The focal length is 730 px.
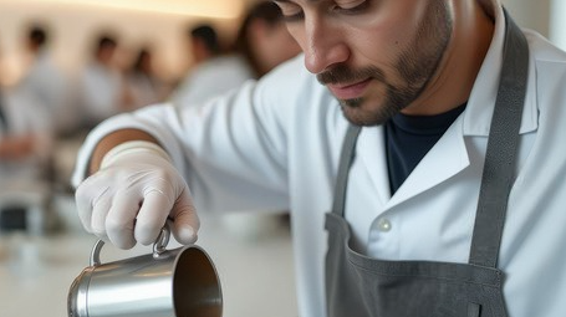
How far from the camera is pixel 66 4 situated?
748 cm

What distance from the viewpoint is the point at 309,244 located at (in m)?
1.52

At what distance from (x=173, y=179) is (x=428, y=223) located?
0.43m

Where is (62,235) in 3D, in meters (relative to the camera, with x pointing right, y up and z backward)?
(-0.71, -0.25, -2.29)

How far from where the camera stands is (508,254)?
1.21 m

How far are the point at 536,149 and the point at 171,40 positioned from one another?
8.85 metres

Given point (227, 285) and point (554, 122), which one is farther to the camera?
point (227, 285)

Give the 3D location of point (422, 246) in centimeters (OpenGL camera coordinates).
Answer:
(23, -15, -128)

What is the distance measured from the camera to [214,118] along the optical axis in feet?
5.44

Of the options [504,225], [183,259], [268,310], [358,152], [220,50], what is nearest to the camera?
[183,259]

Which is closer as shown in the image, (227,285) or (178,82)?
(227,285)

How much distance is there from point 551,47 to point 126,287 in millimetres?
864

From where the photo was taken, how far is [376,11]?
1.15 metres

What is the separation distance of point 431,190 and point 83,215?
59 centimetres

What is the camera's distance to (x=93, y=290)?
0.98 meters

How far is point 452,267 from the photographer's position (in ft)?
3.89

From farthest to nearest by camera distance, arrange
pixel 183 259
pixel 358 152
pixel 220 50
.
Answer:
1. pixel 220 50
2. pixel 358 152
3. pixel 183 259

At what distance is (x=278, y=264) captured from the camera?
206cm

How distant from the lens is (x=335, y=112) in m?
1.51

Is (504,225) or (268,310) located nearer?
(504,225)

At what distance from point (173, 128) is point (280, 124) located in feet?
0.80

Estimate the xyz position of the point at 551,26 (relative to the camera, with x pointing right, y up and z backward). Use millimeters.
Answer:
(1914, 956, -5741)

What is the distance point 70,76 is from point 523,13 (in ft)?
14.4
